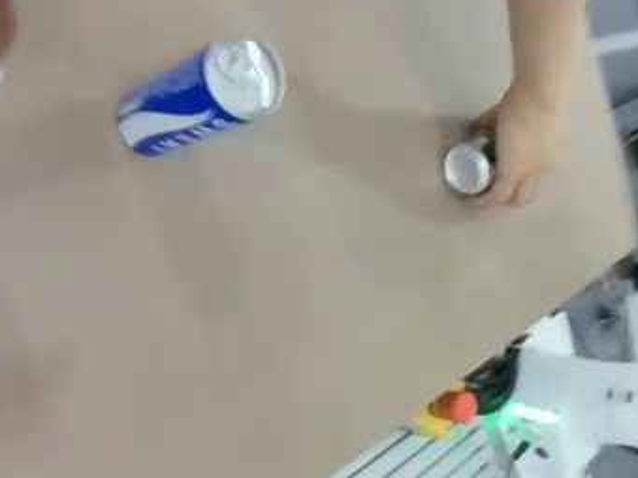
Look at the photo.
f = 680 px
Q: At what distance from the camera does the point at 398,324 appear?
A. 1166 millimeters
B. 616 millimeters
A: B
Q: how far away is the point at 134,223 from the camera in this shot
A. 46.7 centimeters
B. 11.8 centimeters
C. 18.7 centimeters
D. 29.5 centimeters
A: A
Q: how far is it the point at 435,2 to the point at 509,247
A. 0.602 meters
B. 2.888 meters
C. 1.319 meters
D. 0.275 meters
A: D
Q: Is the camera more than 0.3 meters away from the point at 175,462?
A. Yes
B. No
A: A
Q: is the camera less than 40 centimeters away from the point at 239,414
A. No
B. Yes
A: A
